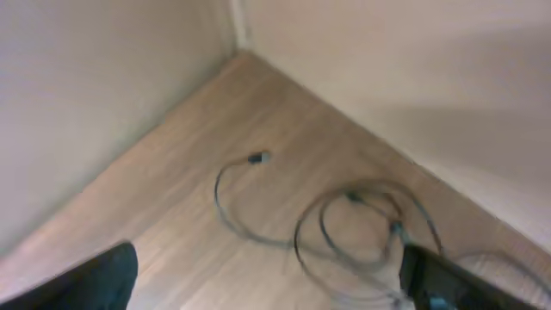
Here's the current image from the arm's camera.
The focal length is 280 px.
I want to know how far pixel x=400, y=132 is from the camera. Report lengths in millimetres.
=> 400 mm
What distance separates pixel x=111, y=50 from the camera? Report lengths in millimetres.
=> 362 mm
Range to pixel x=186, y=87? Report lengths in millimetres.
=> 500 mm
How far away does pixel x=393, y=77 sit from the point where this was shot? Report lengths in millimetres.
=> 343 mm
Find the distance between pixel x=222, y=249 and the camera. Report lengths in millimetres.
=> 388 mm
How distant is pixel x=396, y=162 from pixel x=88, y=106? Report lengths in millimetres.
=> 452 mm
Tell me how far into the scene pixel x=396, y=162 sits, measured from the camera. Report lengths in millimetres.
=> 421 mm
